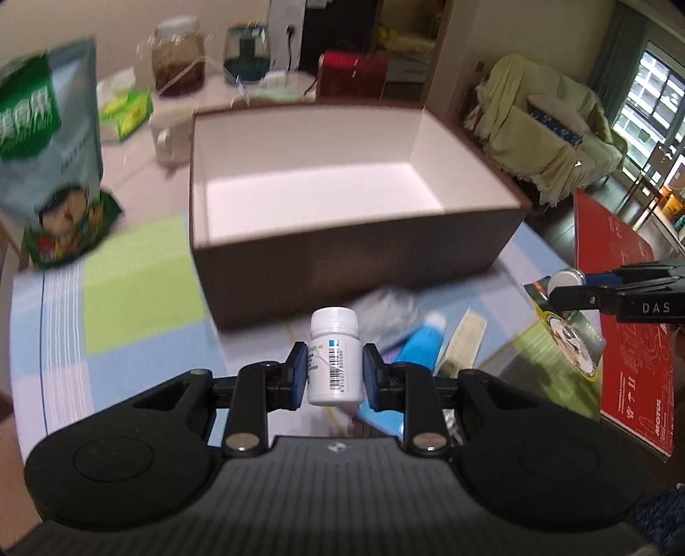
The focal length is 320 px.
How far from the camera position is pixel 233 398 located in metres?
0.080

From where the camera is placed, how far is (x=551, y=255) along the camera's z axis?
0.440 metres

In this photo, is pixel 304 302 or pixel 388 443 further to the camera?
pixel 304 302

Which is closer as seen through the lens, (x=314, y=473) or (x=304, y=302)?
(x=314, y=473)

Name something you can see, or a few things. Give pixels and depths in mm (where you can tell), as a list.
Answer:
- grey clear pouch (387, 314)
- blue tube (422, 349): 271 mm
- red carton (620, 342)
- large open box (342, 252): 259 mm
- white pill bottle (335, 359): 137 mm
- checked cloth (128, 278): 310 mm

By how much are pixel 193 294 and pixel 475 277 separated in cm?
33.7

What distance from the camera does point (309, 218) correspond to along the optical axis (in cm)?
40.4

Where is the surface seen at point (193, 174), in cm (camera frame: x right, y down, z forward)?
(-13.5, -9.2, 26.8)

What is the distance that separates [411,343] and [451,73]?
216.2cm

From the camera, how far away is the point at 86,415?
0.689ft

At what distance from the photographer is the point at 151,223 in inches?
14.40

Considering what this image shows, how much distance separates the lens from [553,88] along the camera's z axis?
180.3 cm

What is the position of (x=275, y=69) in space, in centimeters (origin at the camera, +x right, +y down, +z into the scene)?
(-23.8, -79.2, 104.1)

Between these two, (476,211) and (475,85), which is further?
(475,85)

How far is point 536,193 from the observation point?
1.745m

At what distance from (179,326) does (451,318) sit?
0.289 metres

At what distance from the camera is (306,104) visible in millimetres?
381

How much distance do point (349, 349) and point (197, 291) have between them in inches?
9.17
